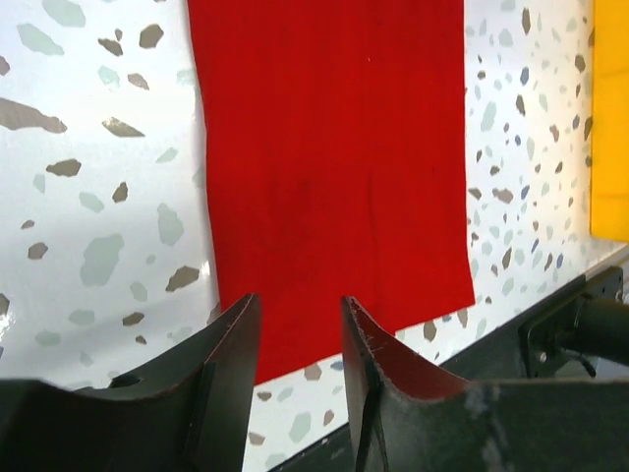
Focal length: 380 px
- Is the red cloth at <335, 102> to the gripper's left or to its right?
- Right!
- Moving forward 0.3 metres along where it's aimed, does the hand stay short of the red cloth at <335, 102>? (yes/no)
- no
